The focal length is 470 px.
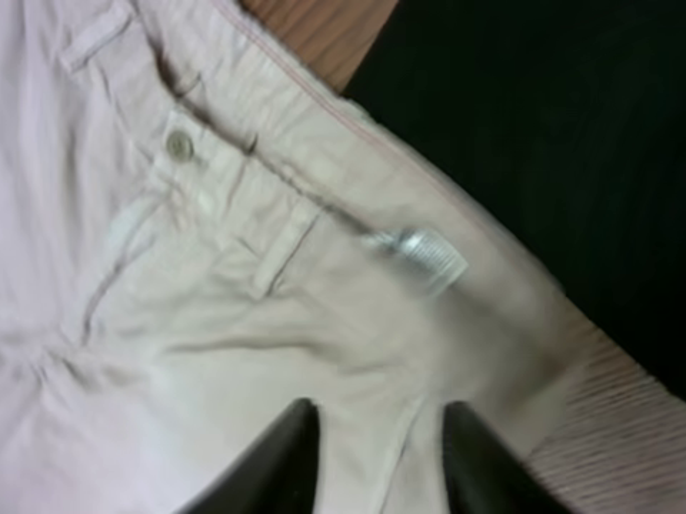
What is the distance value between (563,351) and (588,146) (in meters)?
0.082

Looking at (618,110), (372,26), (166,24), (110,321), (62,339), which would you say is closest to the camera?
(618,110)

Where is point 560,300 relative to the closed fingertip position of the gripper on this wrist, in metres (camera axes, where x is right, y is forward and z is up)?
(0.081, 0.087, 0.017)

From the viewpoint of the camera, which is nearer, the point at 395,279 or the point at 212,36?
the point at 395,279

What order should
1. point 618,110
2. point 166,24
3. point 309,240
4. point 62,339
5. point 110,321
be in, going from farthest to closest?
point 62,339 → point 110,321 → point 166,24 → point 309,240 → point 618,110

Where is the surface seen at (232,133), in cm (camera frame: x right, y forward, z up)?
(-5.8, 25.1, 6.6)

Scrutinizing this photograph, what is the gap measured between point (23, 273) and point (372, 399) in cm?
27.9

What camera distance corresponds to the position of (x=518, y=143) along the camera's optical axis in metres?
0.175

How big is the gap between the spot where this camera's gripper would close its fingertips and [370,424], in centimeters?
14.6

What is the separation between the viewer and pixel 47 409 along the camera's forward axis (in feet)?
1.153

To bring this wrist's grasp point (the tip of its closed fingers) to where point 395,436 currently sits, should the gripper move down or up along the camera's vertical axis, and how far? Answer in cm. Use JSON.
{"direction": "down", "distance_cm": 5.4}

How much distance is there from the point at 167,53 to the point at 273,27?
0.237 feet

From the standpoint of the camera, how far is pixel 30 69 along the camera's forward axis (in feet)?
1.067

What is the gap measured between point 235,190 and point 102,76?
0.124 metres

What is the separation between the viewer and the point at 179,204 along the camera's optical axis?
274 mm

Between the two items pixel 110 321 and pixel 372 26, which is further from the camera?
pixel 110 321

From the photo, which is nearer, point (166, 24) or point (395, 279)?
point (395, 279)

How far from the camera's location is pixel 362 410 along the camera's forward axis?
0.762 feet

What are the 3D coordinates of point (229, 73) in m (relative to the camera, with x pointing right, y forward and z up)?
(-0.059, 0.248, 0.097)

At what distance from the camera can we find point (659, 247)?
0.505ft

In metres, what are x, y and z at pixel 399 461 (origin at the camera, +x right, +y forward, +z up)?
(0.028, 0.228, -0.102)

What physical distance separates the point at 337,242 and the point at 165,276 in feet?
0.391

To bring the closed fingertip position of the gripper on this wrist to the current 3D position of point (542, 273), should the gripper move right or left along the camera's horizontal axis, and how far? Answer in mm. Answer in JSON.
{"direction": "right", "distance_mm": 75}

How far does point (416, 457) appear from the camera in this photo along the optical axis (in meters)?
0.224

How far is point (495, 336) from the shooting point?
196mm

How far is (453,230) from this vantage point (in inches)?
7.87

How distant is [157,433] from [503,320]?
22.9 centimetres
